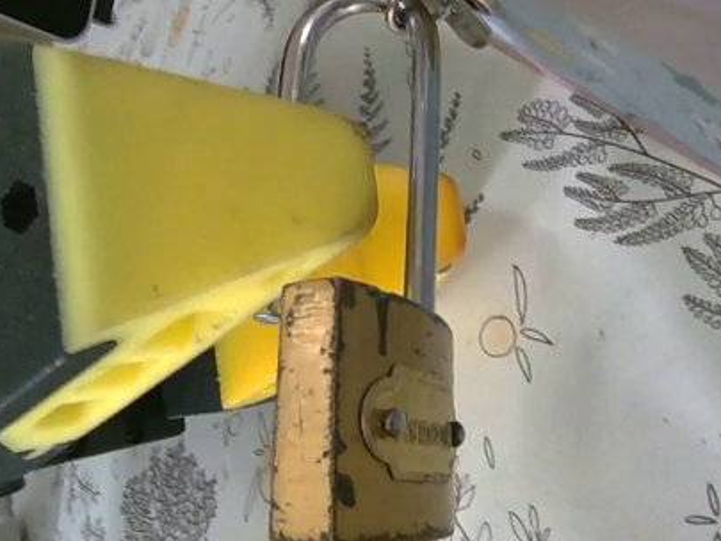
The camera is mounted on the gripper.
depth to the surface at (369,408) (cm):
7.0
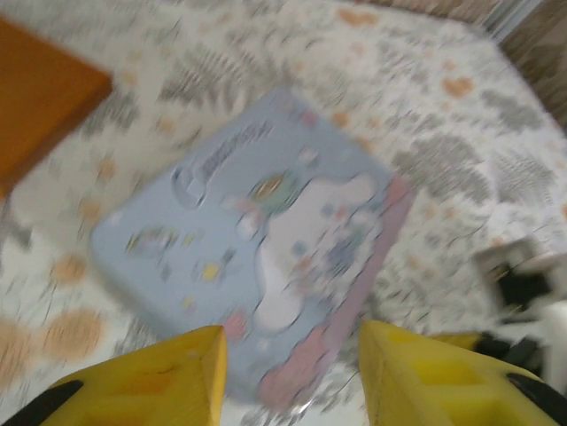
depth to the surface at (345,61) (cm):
43.2
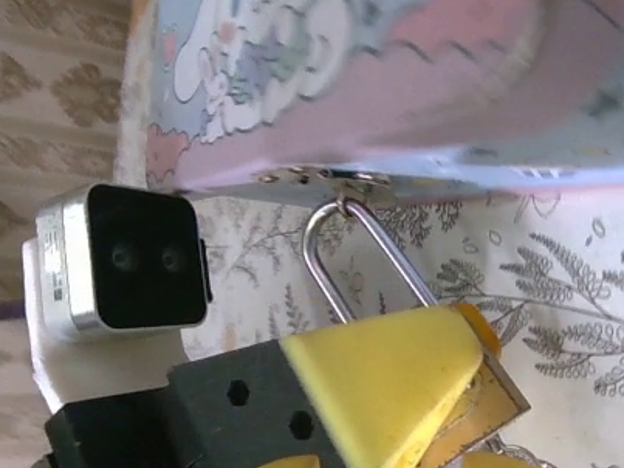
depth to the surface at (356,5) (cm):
10.7
